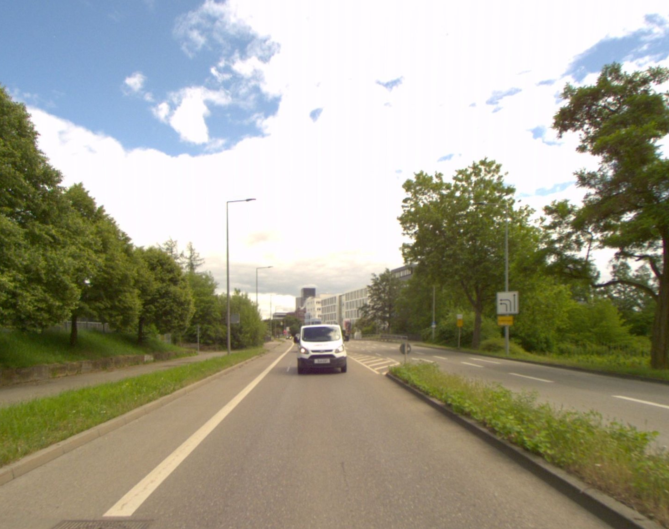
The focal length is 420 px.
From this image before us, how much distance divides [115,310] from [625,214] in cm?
2370

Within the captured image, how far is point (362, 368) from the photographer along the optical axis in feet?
60.6

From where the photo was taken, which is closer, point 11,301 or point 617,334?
point 11,301

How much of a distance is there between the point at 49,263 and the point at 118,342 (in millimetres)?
15436

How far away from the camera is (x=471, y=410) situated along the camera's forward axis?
6.62m

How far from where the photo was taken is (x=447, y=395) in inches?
343

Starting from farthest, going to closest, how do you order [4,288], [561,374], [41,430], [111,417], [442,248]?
[442,248] → [561,374] → [4,288] → [111,417] → [41,430]

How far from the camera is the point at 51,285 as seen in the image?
1553 centimetres

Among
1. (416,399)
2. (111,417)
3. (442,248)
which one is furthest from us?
(442,248)

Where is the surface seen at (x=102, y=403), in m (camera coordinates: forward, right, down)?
(8.48, -5.03, 2.98)

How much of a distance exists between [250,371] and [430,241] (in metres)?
20.2

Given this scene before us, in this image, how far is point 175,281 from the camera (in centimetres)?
3267

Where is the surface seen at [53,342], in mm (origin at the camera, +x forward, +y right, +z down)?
(21994, -15511, 4271)

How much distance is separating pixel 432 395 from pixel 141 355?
24.3 m

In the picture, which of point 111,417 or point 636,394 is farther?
point 636,394

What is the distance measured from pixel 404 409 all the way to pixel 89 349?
2225 cm

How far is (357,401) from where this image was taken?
971cm

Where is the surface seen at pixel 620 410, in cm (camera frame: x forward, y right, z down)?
(859, 581, 300)

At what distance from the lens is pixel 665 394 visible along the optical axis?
1122 centimetres

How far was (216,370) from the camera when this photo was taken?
1673 cm

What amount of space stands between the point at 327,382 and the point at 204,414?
5727 millimetres

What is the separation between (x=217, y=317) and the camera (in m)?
52.4
